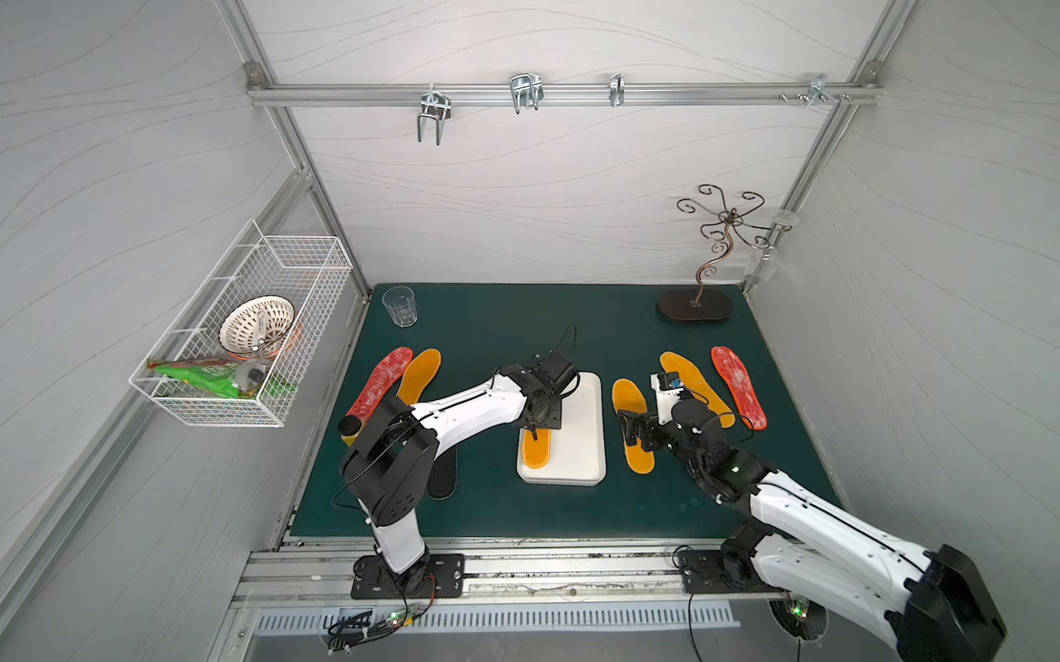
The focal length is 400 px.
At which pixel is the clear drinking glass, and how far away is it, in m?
(399, 300), 1.159 m
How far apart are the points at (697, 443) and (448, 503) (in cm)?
52.1
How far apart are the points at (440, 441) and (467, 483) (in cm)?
43.5
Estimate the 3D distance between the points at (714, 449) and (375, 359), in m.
0.836
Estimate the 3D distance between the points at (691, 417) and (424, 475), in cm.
39.8
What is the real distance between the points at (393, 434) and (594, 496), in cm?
50.6
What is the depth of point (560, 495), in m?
0.858
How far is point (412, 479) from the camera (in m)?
0.457
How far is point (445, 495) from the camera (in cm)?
83.5
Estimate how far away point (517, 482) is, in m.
0.855
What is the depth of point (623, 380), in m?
1.020
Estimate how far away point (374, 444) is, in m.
0.481
